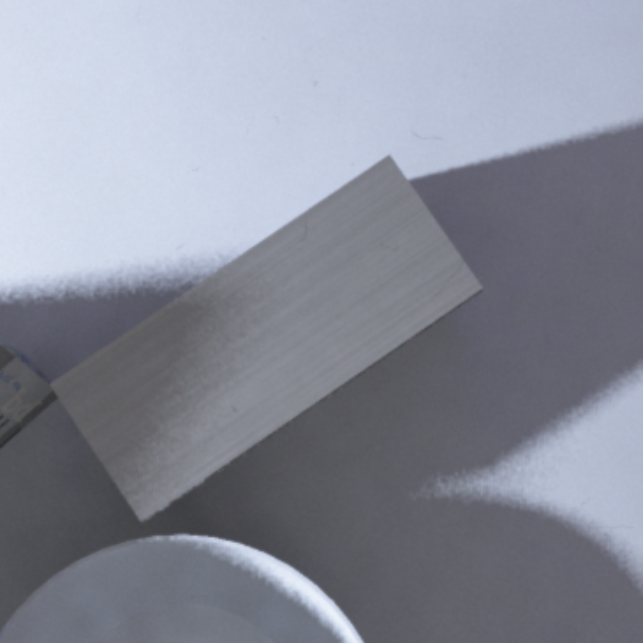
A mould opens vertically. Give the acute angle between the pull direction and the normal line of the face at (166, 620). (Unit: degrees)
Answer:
0
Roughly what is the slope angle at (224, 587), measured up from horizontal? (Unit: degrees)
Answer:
56
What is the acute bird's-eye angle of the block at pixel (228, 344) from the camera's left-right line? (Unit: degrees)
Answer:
34
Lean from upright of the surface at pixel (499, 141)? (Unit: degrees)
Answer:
90
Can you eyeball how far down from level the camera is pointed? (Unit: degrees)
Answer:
85
